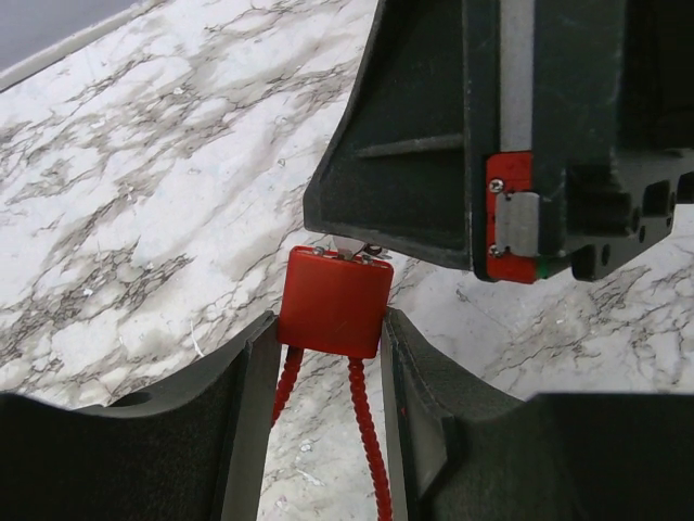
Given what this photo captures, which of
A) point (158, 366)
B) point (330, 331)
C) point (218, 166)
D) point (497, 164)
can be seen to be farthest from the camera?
point (218, 166)

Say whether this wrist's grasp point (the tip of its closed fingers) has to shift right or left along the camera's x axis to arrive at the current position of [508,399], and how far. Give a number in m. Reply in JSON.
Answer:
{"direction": "right", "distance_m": 0.034}

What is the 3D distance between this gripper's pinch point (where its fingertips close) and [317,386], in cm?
13.1

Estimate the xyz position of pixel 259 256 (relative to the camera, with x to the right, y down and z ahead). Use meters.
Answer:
(-0.067, -0.007, 0.312)

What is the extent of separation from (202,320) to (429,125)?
251 mm

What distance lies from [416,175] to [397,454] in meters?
0.063

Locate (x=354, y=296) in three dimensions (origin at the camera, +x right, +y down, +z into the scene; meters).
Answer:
(0.001, 0.009, 0.131)

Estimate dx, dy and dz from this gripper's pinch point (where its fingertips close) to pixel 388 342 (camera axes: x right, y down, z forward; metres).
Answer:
(0.017, 0.002, -0.037)

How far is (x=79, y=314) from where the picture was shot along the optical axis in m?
0.327

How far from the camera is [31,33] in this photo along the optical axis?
477 millimetres

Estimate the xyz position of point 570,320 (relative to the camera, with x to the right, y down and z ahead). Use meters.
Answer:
(0.130, 0.032, 0.250)

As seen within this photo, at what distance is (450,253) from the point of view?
0.082 metres

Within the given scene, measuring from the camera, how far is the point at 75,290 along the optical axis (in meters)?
0.337

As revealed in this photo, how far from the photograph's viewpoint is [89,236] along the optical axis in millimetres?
356

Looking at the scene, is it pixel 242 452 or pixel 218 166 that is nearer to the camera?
pixel 242 452

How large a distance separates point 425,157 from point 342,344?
0.213ft

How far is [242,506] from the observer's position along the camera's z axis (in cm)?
9.0

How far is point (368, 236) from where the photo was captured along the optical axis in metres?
0.114

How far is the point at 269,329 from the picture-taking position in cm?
12.2

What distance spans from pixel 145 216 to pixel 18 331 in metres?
0.133

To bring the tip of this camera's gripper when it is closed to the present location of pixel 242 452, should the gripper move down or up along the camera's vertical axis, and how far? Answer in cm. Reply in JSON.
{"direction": "down", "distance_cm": 2.1}

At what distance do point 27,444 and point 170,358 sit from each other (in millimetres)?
283

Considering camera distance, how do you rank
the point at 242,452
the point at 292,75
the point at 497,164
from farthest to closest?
1. the point at 292,75
2. the point at 242,452
3. the point at 497,164

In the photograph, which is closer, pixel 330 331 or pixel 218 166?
pixel 330 331

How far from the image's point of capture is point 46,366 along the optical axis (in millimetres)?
315

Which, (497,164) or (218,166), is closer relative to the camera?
(497,164)

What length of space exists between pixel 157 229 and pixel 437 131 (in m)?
0.306
